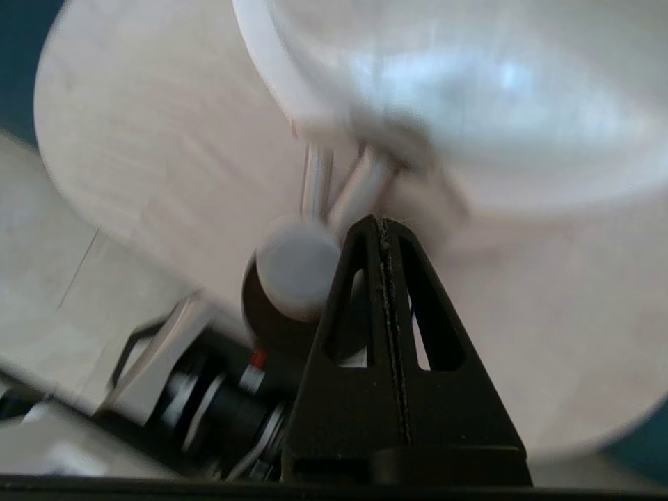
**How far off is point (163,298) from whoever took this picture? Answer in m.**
Approx. 1.28 m

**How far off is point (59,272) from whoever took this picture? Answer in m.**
Approx. 1.37 m

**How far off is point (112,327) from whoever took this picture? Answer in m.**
Approx. 1.31 m

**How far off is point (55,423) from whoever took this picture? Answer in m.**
Approx. 0.48 m

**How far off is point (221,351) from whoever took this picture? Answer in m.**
Approx. 0.99 m

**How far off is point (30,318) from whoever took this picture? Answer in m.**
Approx. 1.38 m

